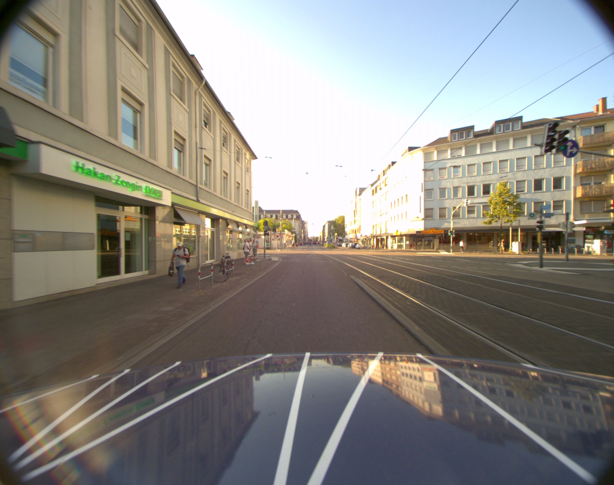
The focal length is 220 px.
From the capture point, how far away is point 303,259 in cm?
1999

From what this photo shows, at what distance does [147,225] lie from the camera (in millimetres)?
9044

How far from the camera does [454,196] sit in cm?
3811

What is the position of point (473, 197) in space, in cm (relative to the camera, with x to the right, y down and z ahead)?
(2422, -697, 3156)

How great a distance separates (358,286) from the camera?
7.41m

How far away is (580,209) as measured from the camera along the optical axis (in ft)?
89.1

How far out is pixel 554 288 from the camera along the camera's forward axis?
699cm

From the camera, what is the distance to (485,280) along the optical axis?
8.78 meters

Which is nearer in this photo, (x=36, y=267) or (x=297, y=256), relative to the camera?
(x=36, y=267)

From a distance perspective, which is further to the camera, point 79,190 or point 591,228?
point 591,228

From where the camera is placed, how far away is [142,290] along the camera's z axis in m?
7.35

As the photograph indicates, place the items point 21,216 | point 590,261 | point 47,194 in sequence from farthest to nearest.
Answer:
point 590,261
point 47,194
point 21,216

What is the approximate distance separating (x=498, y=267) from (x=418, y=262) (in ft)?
14.7

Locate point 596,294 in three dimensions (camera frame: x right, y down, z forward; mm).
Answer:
(8766, 1511, 6559)

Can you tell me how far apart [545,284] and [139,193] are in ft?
49.9

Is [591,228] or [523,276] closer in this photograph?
[523,276]

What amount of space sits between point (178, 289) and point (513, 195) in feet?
117

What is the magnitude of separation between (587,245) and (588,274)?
72.9 feet

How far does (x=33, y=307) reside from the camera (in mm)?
5163

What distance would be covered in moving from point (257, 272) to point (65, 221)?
24.2 feet

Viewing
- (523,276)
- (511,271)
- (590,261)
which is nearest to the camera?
(523,276)

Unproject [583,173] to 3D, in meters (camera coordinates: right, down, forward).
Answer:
(34.36, -8.86, 26.90)

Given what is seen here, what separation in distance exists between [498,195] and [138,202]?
1383 inches
